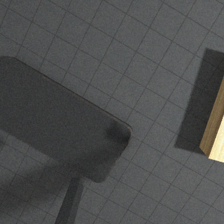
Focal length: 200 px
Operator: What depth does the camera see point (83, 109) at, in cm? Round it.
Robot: Close to 20 cm.
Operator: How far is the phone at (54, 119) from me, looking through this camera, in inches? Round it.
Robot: It's roughly 8 in from the lens.
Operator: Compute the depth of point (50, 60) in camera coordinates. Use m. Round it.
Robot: Close to 0.21 m.
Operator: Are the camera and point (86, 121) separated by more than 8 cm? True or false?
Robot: true
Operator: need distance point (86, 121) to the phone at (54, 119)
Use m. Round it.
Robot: roughly 0.03 m
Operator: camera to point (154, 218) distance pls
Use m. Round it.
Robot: Close to 0.22 m.
